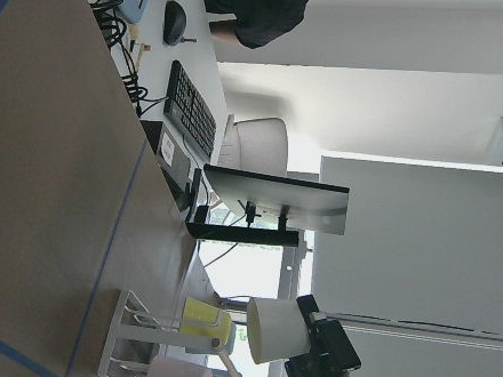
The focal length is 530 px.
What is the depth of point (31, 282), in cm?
60.4
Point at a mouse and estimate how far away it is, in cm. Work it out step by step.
Location: (174, 21)
Edges: (174, 1), (174, 45)
Span in pixels = 45 - 1 = 44 px
Physical span: about 10.1 cm
Depth = focal length * physical span / span in pixels = 530 * 10.1 / 44 = 121.7 cm
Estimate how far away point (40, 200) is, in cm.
61.1
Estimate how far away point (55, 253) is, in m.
0.65
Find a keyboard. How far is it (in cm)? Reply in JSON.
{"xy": [186, 109], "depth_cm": 140.4}
